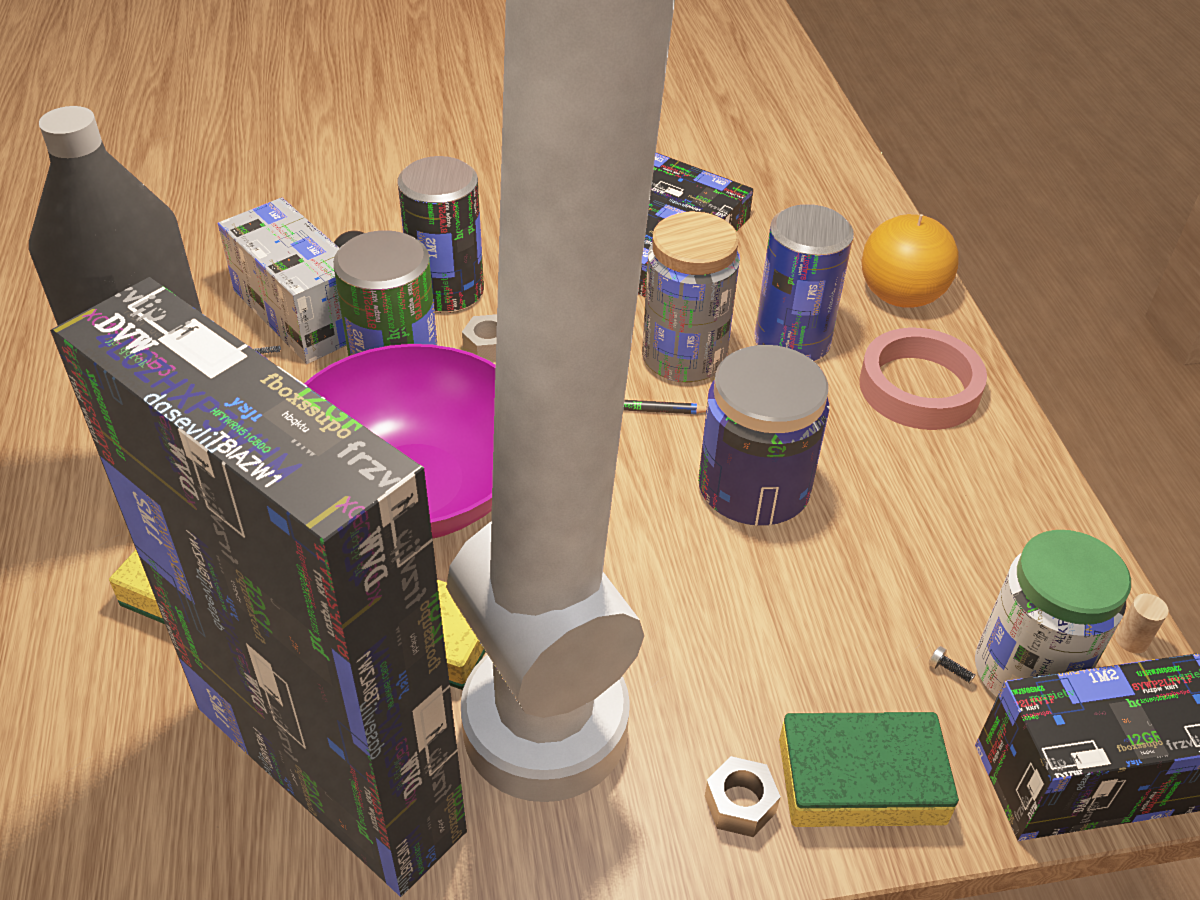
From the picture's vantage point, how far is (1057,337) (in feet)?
7.373

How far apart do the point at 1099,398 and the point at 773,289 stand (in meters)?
1.367

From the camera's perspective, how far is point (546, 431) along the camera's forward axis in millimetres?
549

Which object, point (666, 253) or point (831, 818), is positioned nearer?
point (831, 818)

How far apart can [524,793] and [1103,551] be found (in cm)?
38.3

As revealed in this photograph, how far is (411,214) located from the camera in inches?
39.17

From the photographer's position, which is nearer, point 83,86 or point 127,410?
point 127,410

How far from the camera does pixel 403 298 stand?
0.931 meters

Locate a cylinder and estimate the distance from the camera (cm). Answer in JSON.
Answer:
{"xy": [1141, 623], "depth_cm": 80.7}

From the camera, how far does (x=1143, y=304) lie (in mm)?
2322

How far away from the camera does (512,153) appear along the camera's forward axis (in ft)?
1.534

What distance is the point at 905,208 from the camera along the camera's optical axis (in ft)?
3.919

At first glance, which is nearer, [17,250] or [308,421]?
[308,421]

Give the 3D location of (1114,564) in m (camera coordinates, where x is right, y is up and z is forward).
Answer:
(0.313, -0.070, 0.737)

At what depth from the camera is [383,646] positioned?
1.782 feet

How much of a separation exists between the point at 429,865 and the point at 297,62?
38.64 inches

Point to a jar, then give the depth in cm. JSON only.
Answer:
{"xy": [763, 434], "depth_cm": 83.2}

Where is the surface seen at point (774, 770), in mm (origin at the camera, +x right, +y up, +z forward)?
(109, -201, 759)

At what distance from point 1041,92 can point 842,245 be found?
2228mm
